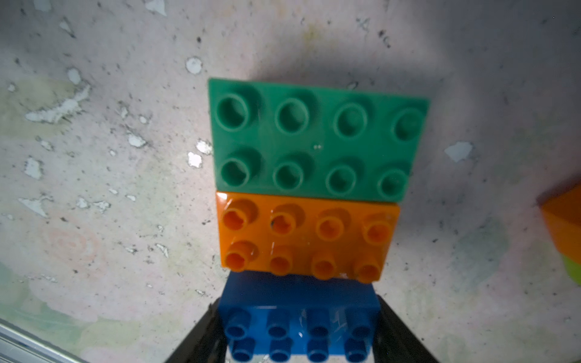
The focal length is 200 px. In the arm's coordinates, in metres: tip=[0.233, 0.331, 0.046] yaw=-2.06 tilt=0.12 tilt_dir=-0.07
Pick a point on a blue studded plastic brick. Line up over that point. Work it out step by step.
Blue studded plastic brick: at (298, 295)
Going straight down, the gripper lands at: (294, 303)
Error right in the image ~ 0.001 m
Error up in the image ~ 0.012 m
Image right, in the arm's axes = (cos(yaw), sin(yaw)) = (cos(-2.06), sin(-2.06)) = (-0.470, -0.883)
Image up, in the arm's axes = (-sin(yaw), cos(yaw)) = (0.883, -0.470)
Move = error right * image right + error up * image up = 0.001 * (-0.470, -0.883) + 0.012 * (0.883, -0.470) = (0.010, -0.007) m
New position = tip + move = (0.233, 0.331) + (0.010, -0.007) = (0.243, 0.324) m
Length of the move = sqrt(0.010**2 + (-0.007)**2) = 0.012 m
Lined up to begin with (within 0.02 m)? 0.012 < 0.02, so yes
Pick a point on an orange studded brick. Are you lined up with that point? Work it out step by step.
Orange studded brick: at (308, 238)
Going straight down, the gripper lands at: (294, 303)
Error right in the image ~ 0.005 m
Error up in the image ~ 0.038 m
Image right, in the arm's axes = (cos(yaw), sin(yaw)) = (cos(-2.06), sin(-2.06)) = (-0.470, -0.883)
Image up, in the arm's axes = (-sin(yaw), cos(yaw)) = (0.883, -0.470)
Move = error right * image right + error up * image up = 0.005 * (-0.470, -0.883) + 0.038 * (0.883, -0.470) = (0.031, -0.022) m
New position = tip + move = (0.233, 0.331) + (0.031, -0.022) = (0.264, 0.309) m
Length of the move = sqrt(0.031**2 + (-0.022)**2) = 0.038 m
Lined up (within 0.02 m)? 0.038 >= 0.02, so no
